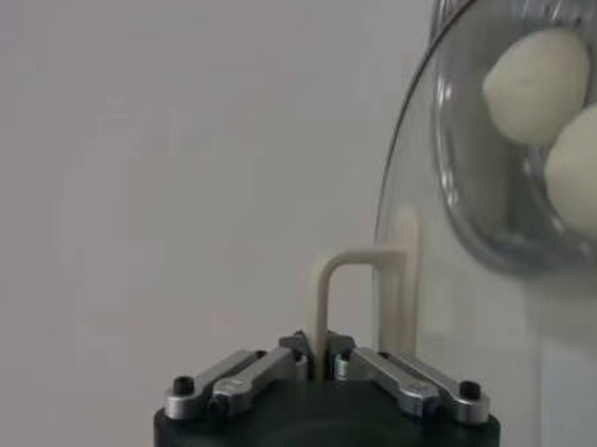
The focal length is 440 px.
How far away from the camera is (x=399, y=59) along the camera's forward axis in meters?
0.583

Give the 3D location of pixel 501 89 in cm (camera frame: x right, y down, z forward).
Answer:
(13.9, -9.2, 30.2)

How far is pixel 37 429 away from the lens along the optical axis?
56.1 cm

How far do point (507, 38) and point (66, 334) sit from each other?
0.595 meters

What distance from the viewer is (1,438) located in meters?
0.561

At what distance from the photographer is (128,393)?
56.2cm

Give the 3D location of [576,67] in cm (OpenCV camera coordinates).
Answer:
(16.9, -9.5, 26.7)

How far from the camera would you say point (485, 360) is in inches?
21.71

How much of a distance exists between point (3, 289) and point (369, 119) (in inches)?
21.06

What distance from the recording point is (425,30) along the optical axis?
0.586 metres

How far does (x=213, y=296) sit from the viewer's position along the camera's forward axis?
56.8 centimetres

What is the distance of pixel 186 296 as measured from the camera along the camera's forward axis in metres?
0.568

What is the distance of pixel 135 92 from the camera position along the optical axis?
22.74 inches

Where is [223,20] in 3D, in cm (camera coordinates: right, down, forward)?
(-9.9, -26.9, 58.4)

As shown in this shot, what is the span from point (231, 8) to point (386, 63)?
218mm

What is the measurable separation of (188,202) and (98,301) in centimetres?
17.7

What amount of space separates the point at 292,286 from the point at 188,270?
13.9 cm

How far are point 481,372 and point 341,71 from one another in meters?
0.430
